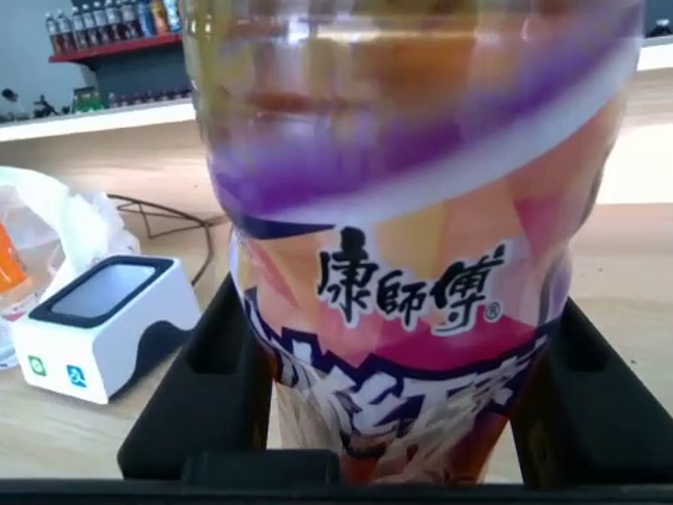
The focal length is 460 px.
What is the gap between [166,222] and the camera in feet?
2.327

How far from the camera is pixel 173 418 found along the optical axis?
74mm

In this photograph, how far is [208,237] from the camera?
0.613 meters

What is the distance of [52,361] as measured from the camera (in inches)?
13.03

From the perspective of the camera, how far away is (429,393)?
75 millimetres

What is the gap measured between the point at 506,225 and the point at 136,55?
2.479 meters

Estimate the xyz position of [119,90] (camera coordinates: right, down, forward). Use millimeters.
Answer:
(-1064, -797, 2284)

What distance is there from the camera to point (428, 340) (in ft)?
0.228

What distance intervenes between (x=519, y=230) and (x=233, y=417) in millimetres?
52

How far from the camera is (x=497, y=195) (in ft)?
0.195

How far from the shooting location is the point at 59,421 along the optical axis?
1.023 feet

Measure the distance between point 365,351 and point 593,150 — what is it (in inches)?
1.70

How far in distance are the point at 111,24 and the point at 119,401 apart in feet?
7.570

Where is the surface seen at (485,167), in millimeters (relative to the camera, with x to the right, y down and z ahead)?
(19, -11, 57)

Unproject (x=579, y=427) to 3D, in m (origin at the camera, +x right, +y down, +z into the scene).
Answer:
(0.037, 0.027, 0.069)

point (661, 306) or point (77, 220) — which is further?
point (77, 220)

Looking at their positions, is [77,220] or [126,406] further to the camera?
[77,220]

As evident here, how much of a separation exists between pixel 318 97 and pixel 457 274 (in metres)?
0.030

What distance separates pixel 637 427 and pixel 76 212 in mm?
536

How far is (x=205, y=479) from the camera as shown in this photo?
0.200ft

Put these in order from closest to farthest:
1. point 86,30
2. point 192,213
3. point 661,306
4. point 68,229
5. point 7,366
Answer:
1. point 661,306
2. point 7,366
3. point 68,229
4. point 192,213
5. point 86,30

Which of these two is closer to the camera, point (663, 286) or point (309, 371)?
point (309, 371)

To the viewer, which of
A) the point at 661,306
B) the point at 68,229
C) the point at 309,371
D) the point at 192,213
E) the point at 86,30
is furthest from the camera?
the point at 86,30
